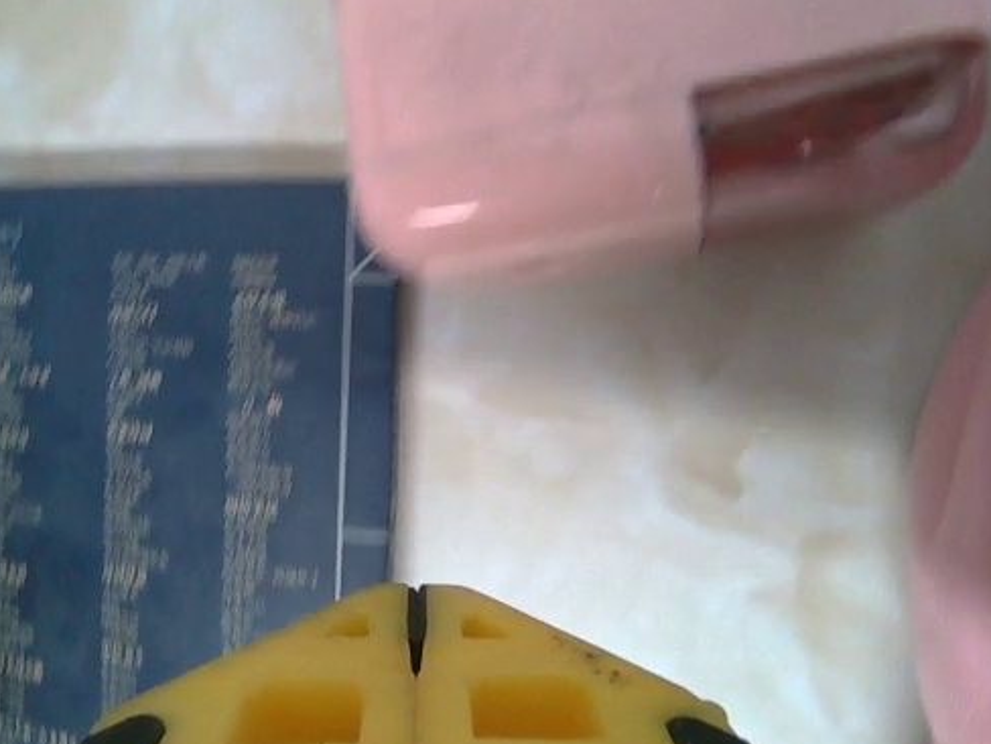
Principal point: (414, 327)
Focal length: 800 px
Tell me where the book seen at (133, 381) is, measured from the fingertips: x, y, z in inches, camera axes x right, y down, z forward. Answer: (-2.3, -1.0, 2.8)
